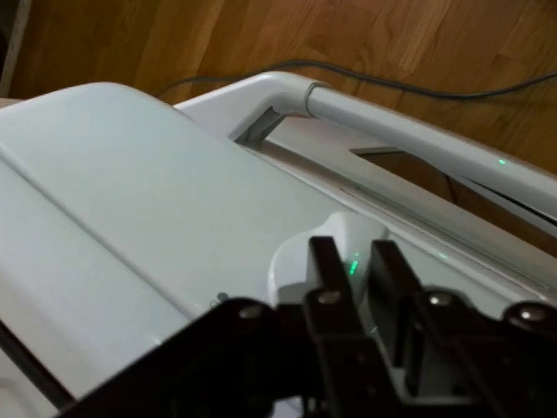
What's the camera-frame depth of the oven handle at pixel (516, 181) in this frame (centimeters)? 24.9 cm
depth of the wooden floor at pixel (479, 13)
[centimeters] 98.3 cm
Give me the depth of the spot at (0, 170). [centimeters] 21.7 cm
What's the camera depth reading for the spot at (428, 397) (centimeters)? 12.1 cm
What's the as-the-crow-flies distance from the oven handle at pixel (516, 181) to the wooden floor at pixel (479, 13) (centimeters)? 84.0 cm
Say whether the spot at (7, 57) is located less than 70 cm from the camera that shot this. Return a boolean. False
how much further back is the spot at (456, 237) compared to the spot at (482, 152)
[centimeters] 4.6 cm
